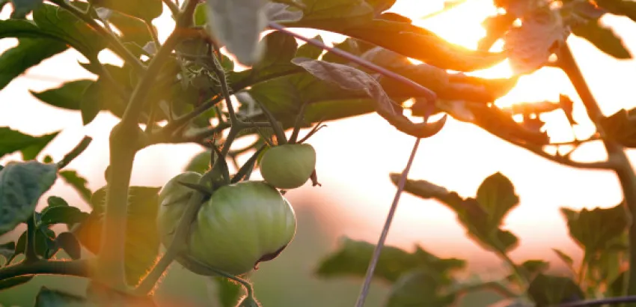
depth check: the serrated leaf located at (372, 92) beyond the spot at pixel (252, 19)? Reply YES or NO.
YES
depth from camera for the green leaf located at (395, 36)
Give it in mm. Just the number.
577
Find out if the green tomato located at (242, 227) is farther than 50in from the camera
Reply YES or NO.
NO
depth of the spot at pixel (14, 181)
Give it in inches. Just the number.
20.2
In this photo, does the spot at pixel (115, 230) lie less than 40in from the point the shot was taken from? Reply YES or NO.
YES
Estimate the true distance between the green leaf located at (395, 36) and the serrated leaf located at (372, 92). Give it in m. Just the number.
0.049
